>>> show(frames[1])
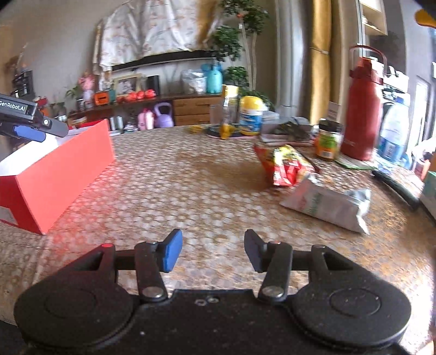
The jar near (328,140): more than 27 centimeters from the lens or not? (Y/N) Y
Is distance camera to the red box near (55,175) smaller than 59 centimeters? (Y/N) Y
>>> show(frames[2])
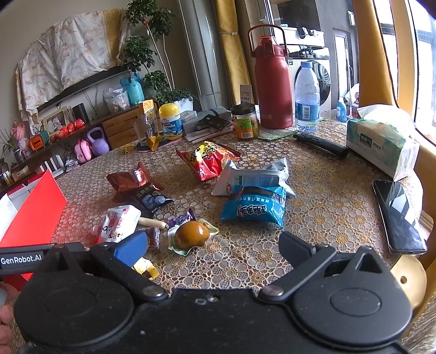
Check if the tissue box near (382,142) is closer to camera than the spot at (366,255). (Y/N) N
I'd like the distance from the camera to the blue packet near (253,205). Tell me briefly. About 26 centimeters.
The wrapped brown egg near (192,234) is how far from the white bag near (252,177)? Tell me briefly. Around 13 centimeters, point to point.
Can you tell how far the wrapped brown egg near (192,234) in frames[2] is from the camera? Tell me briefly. Approximately 24 centimeters.
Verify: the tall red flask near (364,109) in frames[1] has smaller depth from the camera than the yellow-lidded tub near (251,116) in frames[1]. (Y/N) Y
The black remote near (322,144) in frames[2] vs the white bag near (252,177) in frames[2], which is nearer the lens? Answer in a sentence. The white bag is nearer the lens.
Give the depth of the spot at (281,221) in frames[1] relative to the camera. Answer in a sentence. The camera is 25 centimeters from the spot at (281,221) in frames[1].
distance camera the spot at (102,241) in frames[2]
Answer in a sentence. I'd estimate 26 centimeters.
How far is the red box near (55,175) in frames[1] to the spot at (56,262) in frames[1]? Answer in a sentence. My estimate is 14 centimeters.
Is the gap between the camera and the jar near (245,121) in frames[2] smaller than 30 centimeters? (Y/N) N
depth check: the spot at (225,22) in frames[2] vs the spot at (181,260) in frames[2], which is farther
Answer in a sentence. That would be the spot at (225,22) in frames[2].
